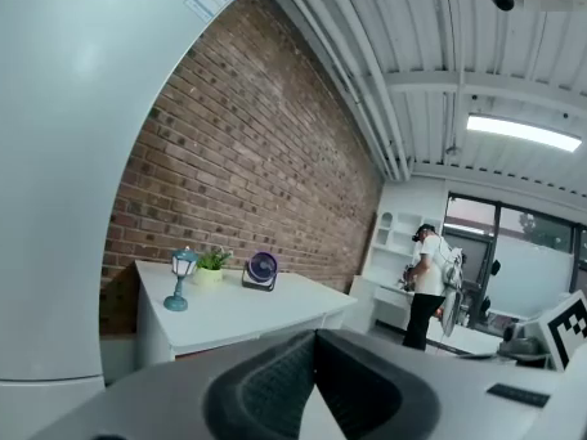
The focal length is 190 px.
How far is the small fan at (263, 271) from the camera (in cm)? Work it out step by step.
Actual size ≈ 16.2 cm
Edge pixels: (243, 271), (277, 271)
Size in the image = 277 - 243 = 34 px
Distance = focal length * actual size / size in the image = 190 * 16.2 / 34 = 90.5 cm
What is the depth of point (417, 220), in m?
2.702
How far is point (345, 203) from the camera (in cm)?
217.8
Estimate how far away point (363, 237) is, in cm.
293.7
